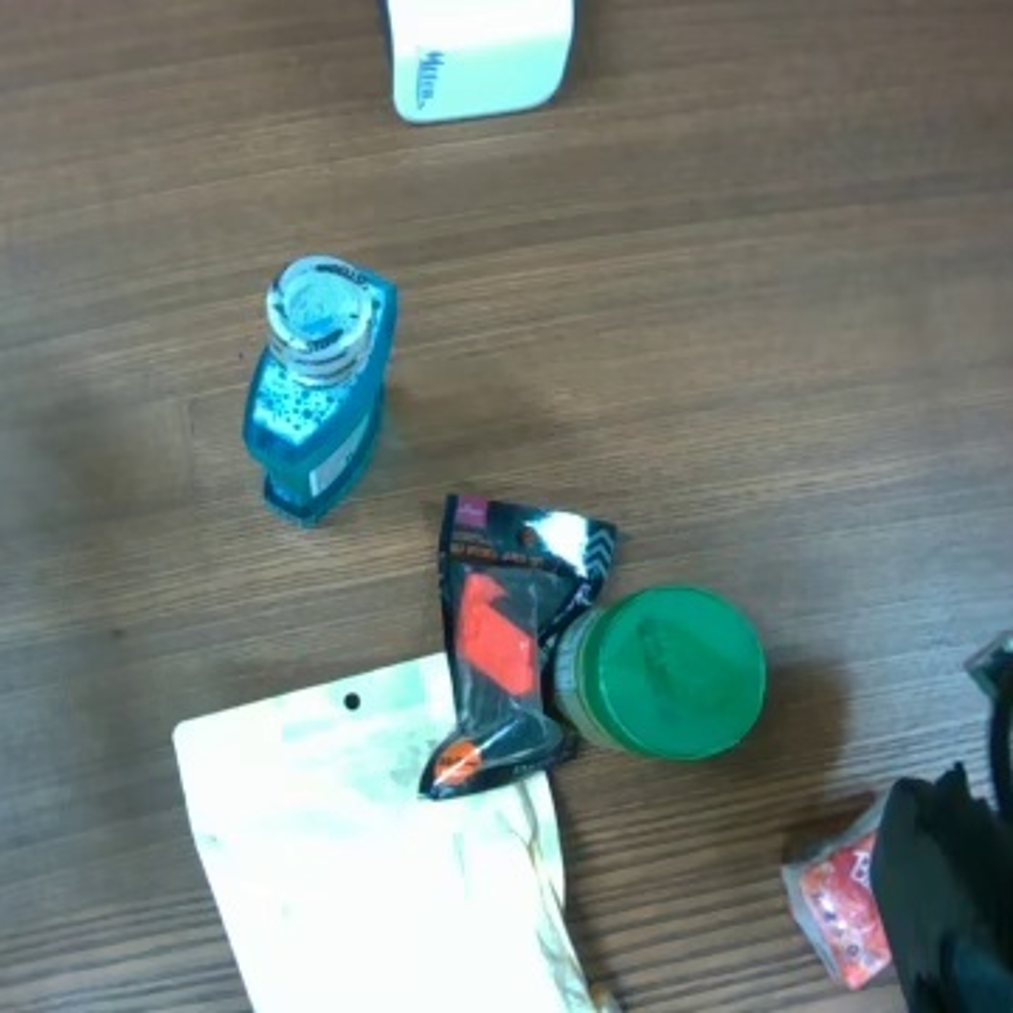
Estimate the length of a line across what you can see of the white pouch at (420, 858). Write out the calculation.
Physical span ≈ 14.0 cm
Edges: (223, 912), (555, 822)
Span in the image = √((555 - 223)² + (912 - 822)²) = 344 px
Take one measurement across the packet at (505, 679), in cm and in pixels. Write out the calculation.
Physical span ≈ 12.8 cm
Edges: (488, 790), (533, 506)
Span in the image = √((533 - 488)² + (790 - 506)²) = 288 px
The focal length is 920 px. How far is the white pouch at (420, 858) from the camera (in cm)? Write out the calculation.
Distance = focal length × physical span / span in the image = 920 × 14.0 / 344 = 37.4 cm
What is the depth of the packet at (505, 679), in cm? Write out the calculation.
Distance = focal length × physical span / span in the image = 920 × 12.8 / 288 = 40.9 cm
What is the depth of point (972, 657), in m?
0.440
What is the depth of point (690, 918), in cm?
40.6
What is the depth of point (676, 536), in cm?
44.2
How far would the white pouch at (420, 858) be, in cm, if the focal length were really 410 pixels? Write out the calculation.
Distance = focal length × physical span / span in the image = 410 × 14.0 / 344 = 16.7 cm
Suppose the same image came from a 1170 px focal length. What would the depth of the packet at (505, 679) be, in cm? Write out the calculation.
Distance = focal length × physical span / span in the image = 1170 × 12.8 / 288 = 52.0 cm
